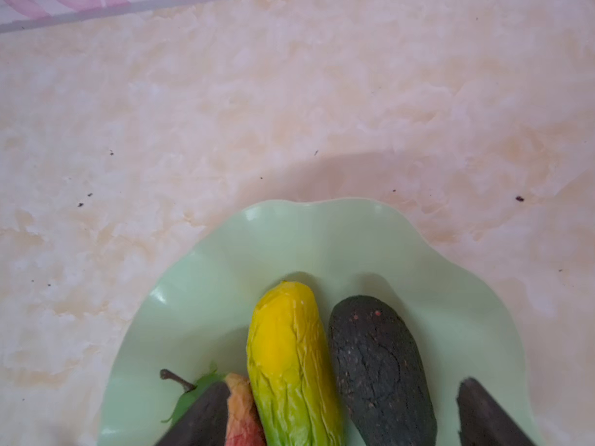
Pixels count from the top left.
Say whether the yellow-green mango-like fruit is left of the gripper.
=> Yes
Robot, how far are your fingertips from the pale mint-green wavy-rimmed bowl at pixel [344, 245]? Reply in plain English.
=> 10.7cm from the fingertips.
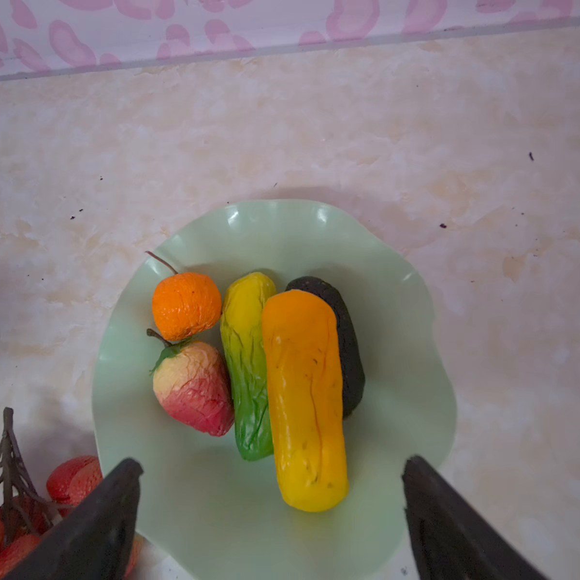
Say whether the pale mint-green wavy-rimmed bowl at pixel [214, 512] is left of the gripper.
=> Yes
